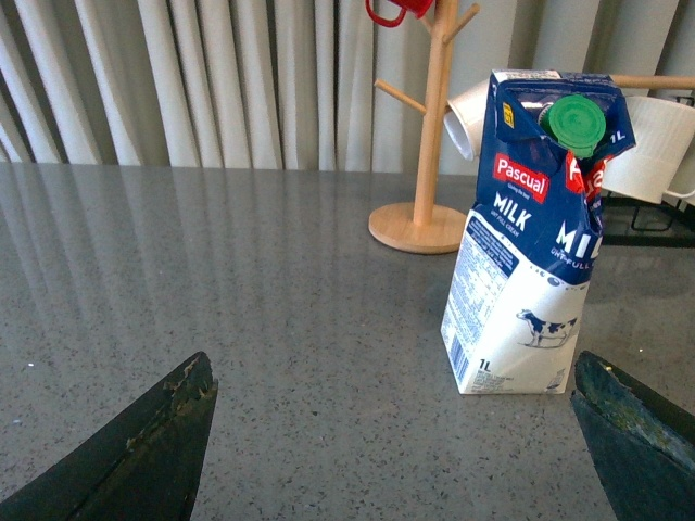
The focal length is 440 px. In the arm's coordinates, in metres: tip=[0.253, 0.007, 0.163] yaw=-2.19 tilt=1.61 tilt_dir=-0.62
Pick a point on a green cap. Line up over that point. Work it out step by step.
Green cap: at (576, 119)
Spot straight below the gripper: below the picture
Offset right in the picture ≈ 0.106 m
Offset up in the picture ≈ 0.148 m
Picture right, in the arm's axes = (cos(yaw), sin(yaw)) = (cos(-2.19), sin(-2.19)) = (-0.580, -0.814)
Picture up, in the arm's axes = (-sin(yaw), cos(yaw)) = (0.814, -0.580)
Move = offset right · picture right + offset up · picture up = 0.106 · (-0.580, -0.814) + 0.148 · (0.814, -0.580) = (0.059, -0.172) m
New position = tip + move = (0.253, 0.007) + (0.059, -0.172) = (0.312, -0.165) m
Length of the move = √(0.059² + (-0.172)²) = 0.182 m
Lined up to begin with (within 0.02 m)? 0.182 ≥ 0.02, so no
